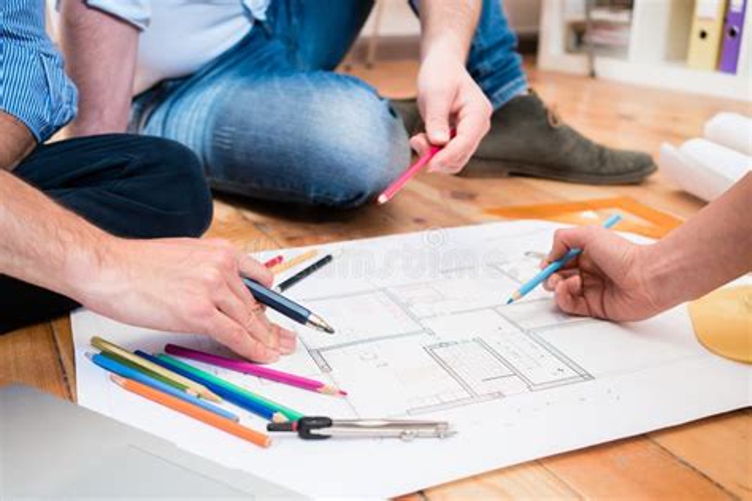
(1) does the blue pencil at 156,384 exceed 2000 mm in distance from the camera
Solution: no
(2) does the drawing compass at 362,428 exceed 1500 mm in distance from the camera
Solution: no
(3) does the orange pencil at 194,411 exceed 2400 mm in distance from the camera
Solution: no
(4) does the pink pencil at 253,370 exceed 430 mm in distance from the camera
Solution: yes
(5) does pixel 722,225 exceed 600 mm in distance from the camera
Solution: yes
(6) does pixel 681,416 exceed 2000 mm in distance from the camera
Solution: no
